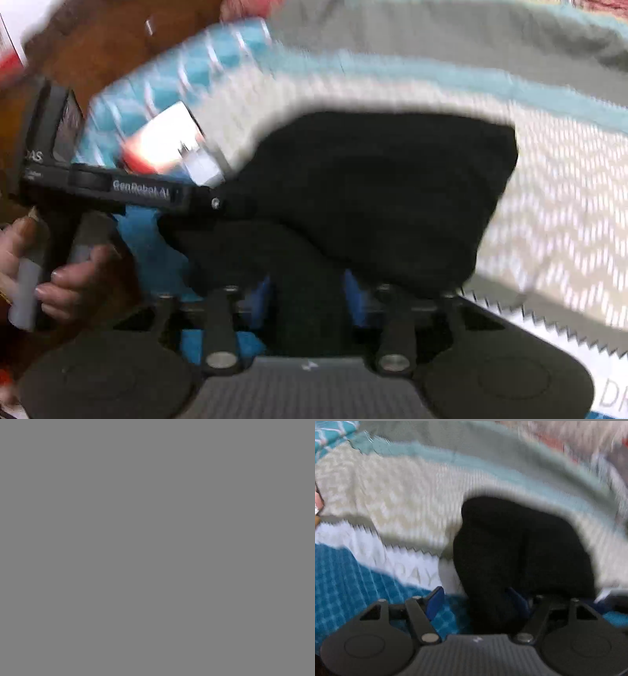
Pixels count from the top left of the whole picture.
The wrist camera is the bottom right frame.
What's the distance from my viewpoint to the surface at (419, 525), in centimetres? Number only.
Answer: 19.3
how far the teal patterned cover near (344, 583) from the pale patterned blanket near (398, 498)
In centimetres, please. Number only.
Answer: 14.4
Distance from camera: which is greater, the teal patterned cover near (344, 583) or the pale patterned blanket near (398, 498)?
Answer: pale patterned blanket
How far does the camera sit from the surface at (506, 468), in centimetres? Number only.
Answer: 40.8
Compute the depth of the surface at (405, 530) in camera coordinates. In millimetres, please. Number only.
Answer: 184
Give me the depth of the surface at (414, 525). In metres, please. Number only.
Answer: 0.192
